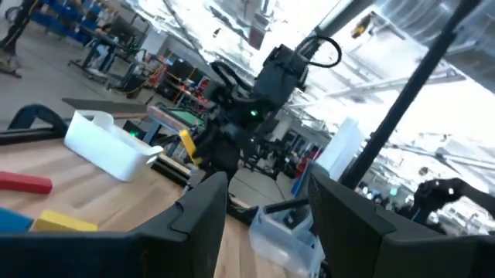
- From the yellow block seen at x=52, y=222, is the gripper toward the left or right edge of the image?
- Right.
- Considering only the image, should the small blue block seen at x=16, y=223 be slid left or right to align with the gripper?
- Right.
